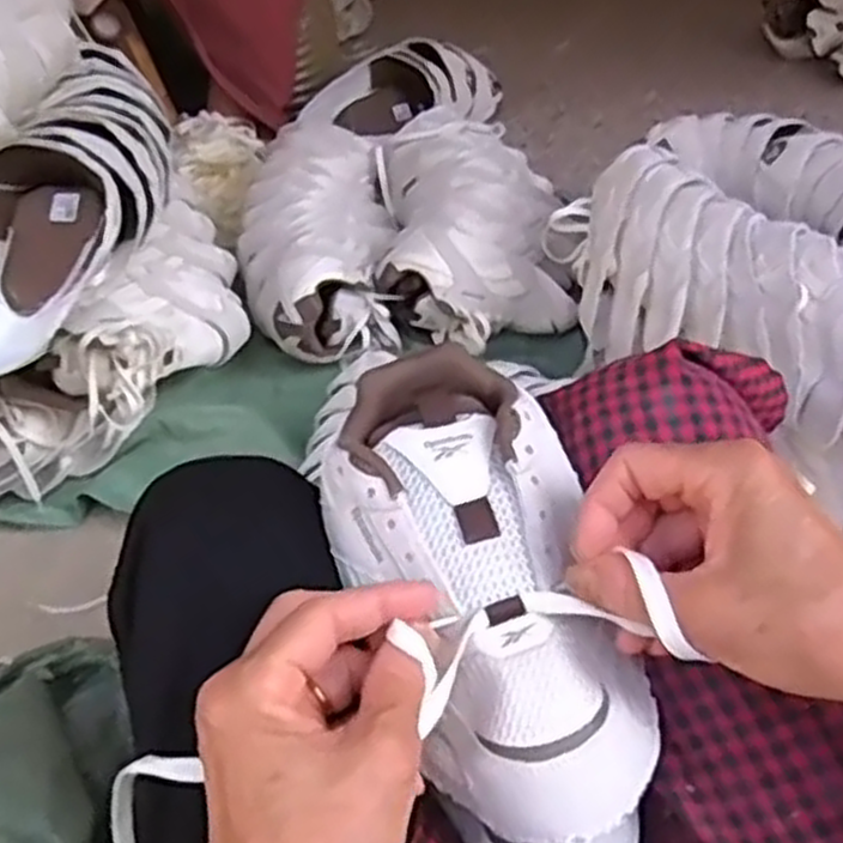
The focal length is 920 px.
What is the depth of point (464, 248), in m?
1.06
